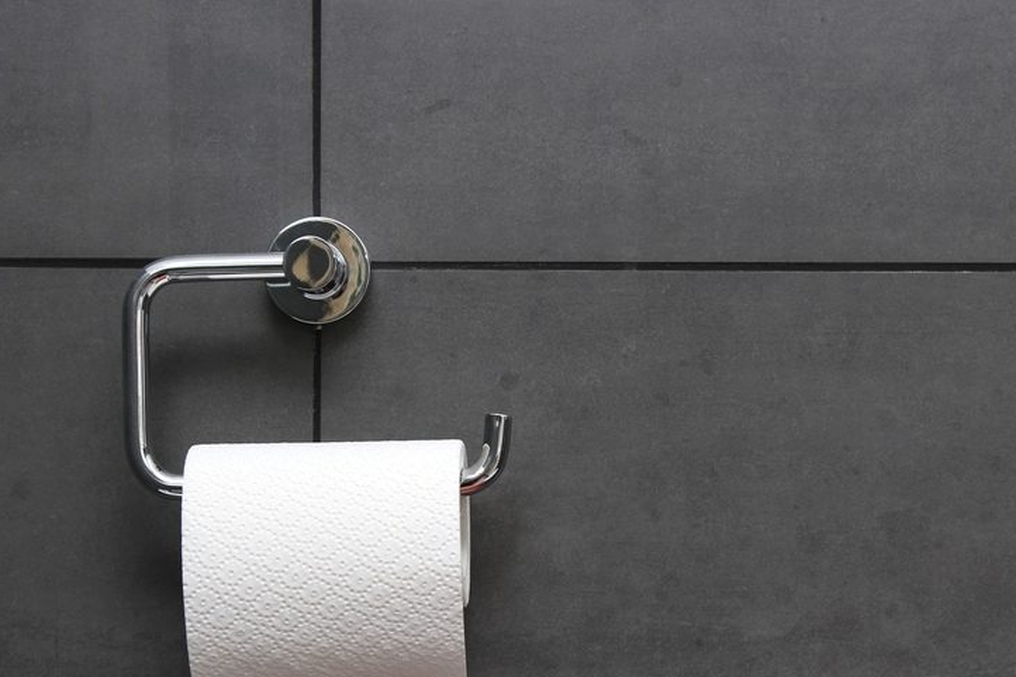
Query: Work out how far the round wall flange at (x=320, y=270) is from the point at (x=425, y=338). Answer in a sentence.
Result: The estimated distance from the point at (x=425, y=338) to the round wall flange at (x=320, y=270) is 0.051 metres.
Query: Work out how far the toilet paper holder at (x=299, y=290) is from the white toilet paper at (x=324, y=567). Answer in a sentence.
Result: The estimated distance from the white toilet paper at (x=324, y=567) to the toilet paper holder at (x=299, y=290) is 0.113 metres.
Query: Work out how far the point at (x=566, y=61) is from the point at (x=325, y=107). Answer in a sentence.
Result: The estimated distance from the point at (x=325, y=107) to the point at (x=566, y=61) is 0.095 metres.
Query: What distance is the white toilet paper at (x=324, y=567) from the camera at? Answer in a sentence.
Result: The camera depth at the white toilet paper at (x=324, y=567) is 0.521 metres.
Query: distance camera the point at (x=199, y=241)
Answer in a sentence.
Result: Measured from the camera, the point at (x=199, y=241) is 0.580 metres away.
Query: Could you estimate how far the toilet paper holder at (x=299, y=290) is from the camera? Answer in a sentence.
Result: From the viewpoint of this photo, the toilet paper holder at (x=299, y=290) is 0.566 metres away.
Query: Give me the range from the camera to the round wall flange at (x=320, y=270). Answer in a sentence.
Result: Along the camera's viewing axis, the round wall flange at (x=320, y=270) is 0.558 metres out.
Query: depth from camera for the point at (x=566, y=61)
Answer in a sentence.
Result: In this image, the depth of the point at (x=566, y=61) is roughly 0.583 metres.
